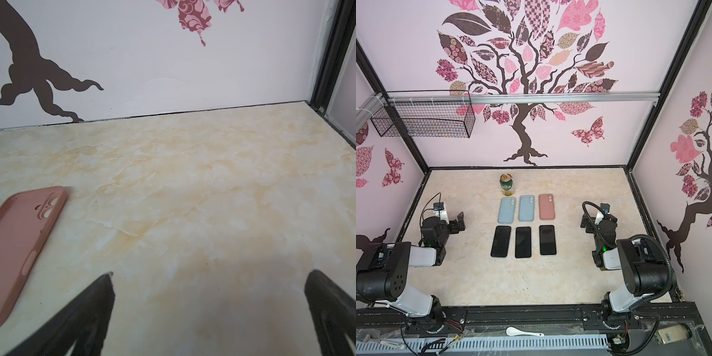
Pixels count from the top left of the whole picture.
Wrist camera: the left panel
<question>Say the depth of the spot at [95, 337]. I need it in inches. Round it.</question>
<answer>4 in.</answer>
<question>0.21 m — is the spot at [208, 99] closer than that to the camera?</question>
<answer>no</answer>
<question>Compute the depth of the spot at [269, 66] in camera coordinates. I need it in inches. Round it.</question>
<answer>It's 16 in away.</answer>
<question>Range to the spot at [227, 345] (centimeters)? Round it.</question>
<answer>15 cm, roughly.</answer>
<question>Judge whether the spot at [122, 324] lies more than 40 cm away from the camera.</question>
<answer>no</answer>
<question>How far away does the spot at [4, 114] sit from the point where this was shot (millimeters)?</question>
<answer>Depth: 498 mm.</answer>
